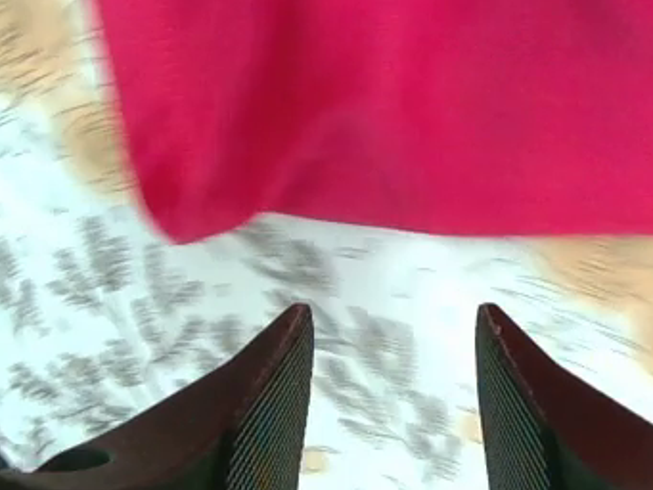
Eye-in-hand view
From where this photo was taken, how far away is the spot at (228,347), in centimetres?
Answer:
Close to 24.1 cm.
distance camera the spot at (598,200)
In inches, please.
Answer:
Approximately 7.3 in.
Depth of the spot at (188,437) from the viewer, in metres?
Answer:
Looks like 0.084 m.
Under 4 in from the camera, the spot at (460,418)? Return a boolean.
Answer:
False
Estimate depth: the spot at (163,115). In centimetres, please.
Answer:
20.4 cm, roughly.
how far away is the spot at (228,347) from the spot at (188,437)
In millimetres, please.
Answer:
Approximately 157 mm.
